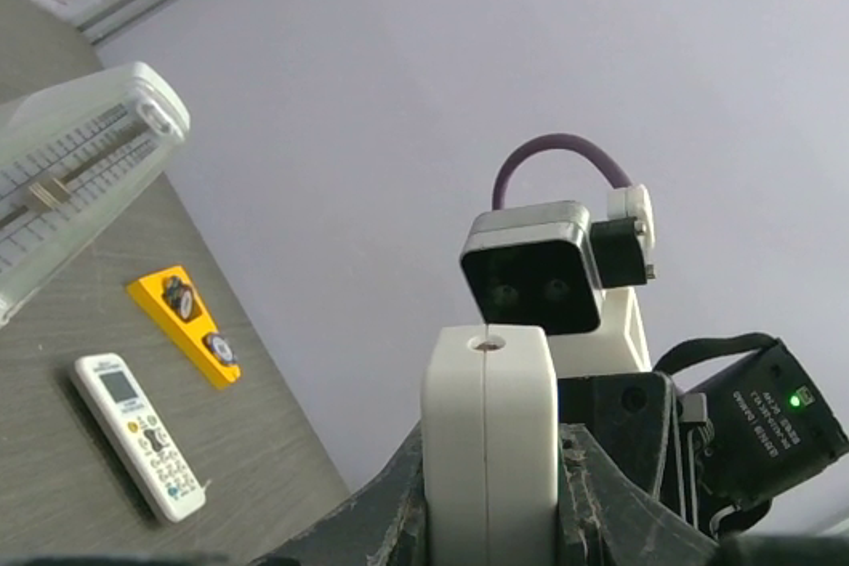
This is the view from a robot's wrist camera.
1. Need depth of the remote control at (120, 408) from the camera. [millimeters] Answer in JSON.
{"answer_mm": 481}
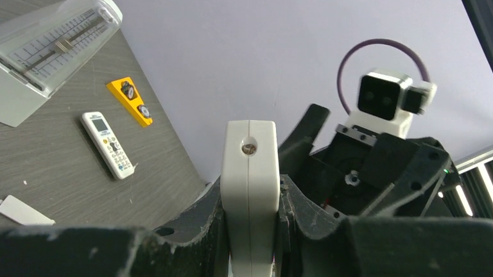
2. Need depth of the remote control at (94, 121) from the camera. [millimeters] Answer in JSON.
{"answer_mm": 485}
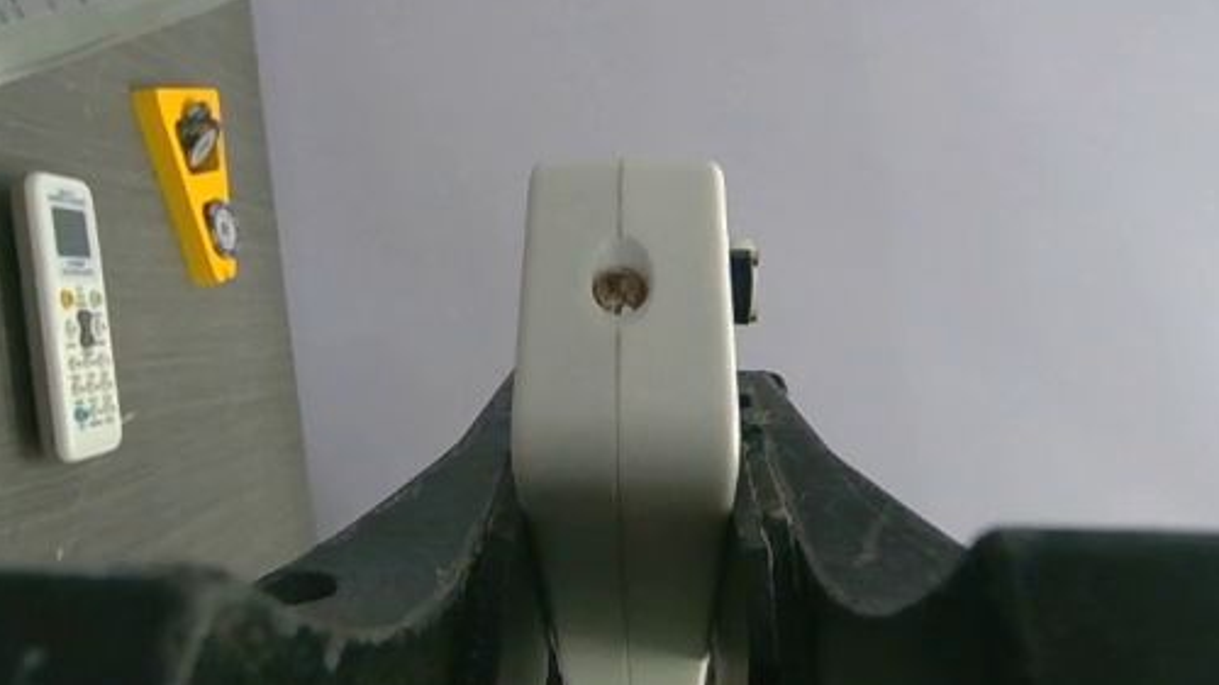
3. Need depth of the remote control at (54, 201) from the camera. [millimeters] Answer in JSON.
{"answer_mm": 479}
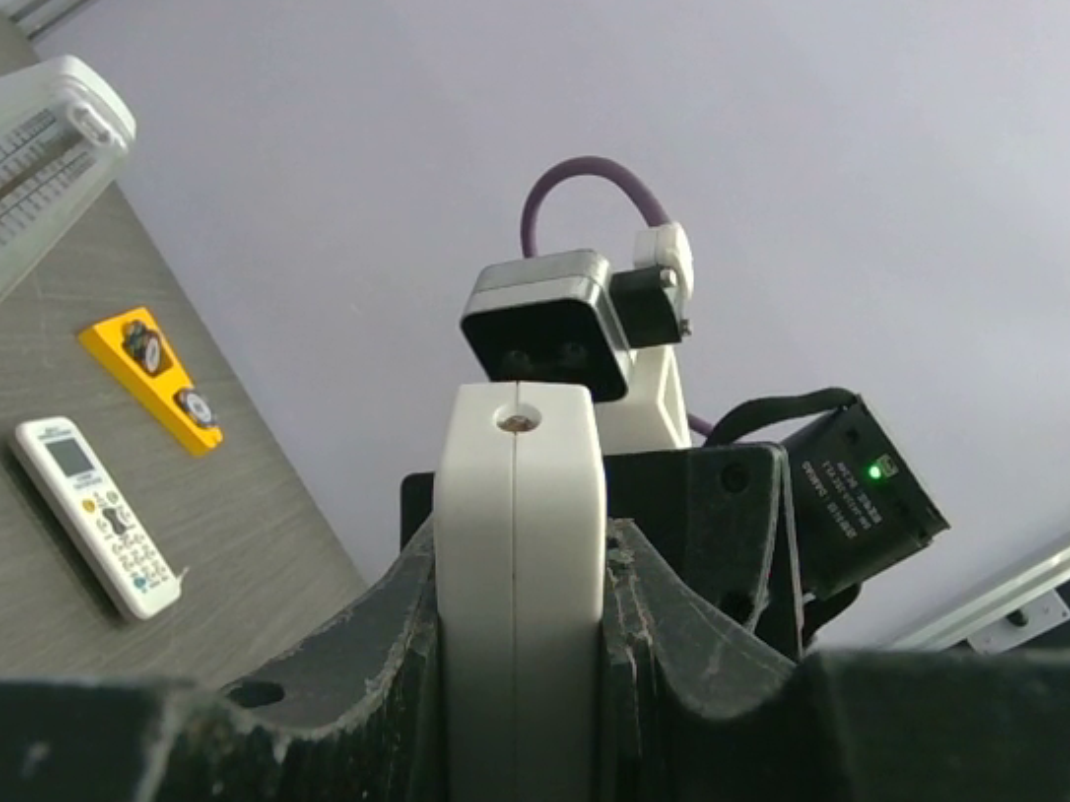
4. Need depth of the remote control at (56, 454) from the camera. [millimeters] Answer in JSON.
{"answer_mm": 486}
